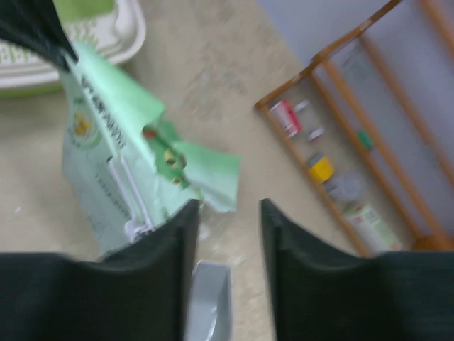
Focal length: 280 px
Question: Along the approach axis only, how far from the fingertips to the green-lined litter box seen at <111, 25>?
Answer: Around 31.2 centimetres.

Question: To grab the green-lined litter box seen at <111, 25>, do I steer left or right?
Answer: Left.

